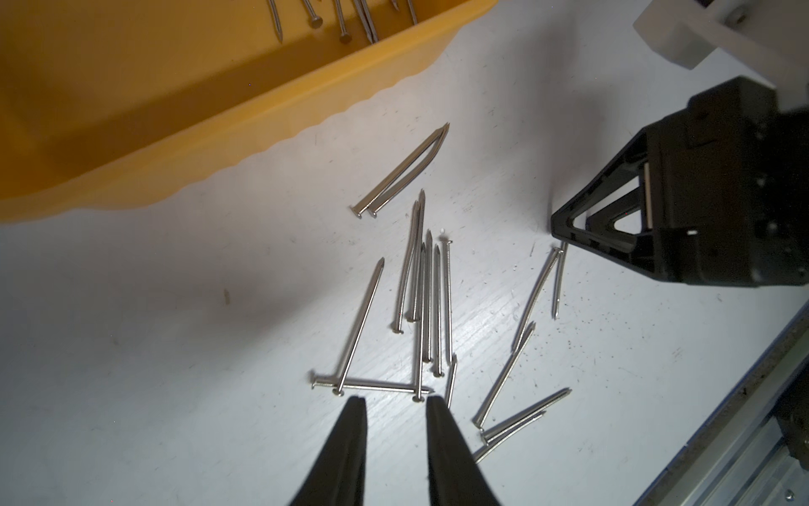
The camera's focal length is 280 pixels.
Prompt: How far is the nail at pixel (x=380, y=264) from my fingertips? Answer in mm. Number only.
Response: 84

